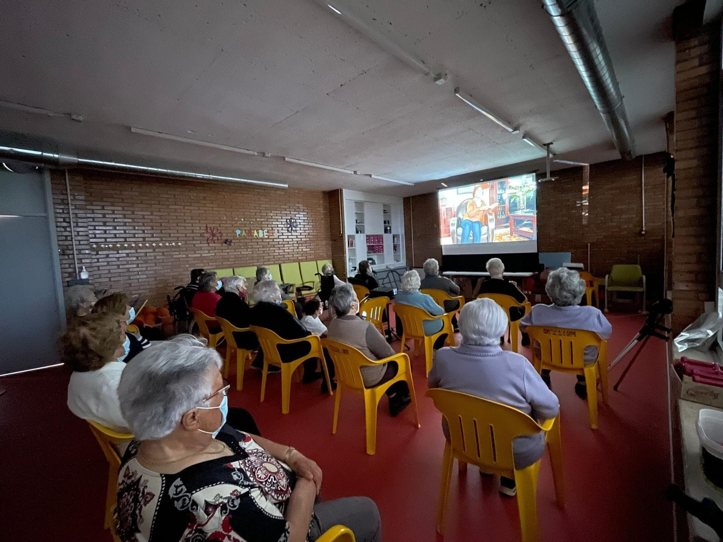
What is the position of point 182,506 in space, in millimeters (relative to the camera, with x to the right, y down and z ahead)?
(-442, 581, 764)

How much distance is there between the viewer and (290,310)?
422 centimetres

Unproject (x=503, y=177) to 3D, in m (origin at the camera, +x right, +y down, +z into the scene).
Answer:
(3.30, -2.18, 7.21)

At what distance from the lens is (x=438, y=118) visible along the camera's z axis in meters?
3.93

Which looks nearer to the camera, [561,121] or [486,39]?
[486,39]

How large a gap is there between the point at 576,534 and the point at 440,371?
101 centimetres

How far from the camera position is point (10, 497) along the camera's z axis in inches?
80.4

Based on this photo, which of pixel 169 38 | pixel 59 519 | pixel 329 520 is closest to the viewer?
pixel 329 520

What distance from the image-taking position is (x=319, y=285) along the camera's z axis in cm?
823

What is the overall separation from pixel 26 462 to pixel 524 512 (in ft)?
11.4

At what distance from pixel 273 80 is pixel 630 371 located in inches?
178

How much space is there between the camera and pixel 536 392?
142cm

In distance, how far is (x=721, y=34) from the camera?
7.05ft

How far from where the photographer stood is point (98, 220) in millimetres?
5117

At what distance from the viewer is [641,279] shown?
5887 millimetres

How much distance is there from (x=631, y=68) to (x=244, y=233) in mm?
6831

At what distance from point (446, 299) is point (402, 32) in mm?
2915

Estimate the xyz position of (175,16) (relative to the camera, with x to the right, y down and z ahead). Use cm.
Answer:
(-119, -164, 199)

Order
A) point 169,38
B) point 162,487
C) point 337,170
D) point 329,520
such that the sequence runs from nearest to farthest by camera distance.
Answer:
point 162,487 → point 329,520 → point 169,38 → point 337,170

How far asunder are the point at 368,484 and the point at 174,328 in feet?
16.7

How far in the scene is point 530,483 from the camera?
1.39m

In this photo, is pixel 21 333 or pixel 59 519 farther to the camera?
pixel 21 333

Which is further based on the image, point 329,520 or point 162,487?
point 329,520
